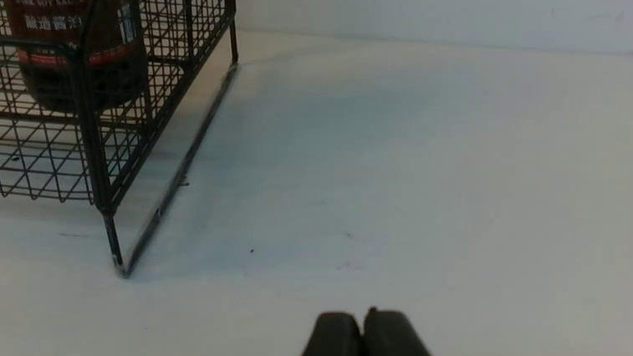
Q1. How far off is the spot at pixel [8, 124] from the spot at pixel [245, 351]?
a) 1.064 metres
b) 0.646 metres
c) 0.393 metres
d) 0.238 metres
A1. d) 0.238 metres

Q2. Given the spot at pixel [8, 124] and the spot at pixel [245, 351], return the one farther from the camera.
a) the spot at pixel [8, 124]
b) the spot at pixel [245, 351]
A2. a) the spot at pixel [8, 124]

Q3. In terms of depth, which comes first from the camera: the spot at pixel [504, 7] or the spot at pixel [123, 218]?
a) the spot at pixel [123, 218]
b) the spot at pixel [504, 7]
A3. a) the spot at pixel [123, 218]

